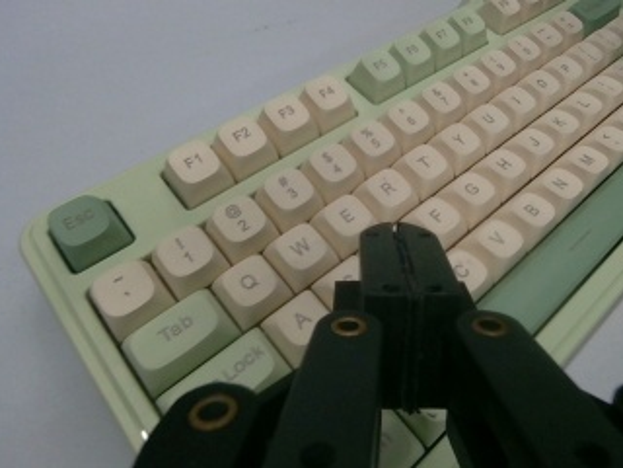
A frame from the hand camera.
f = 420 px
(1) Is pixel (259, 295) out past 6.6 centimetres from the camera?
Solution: Yes.
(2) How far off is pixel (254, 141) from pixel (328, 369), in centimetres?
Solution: About 10.6 centimetres, straight-line.
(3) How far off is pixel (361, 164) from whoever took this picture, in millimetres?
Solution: Somewhere near 152 millimetres.
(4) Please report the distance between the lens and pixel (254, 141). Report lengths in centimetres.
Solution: 15.0 centimetres from the camera.
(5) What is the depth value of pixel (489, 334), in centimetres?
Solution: The camera is 6.4 centimetres from pixel (489, 334).
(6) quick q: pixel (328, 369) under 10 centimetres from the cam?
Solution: Yes.
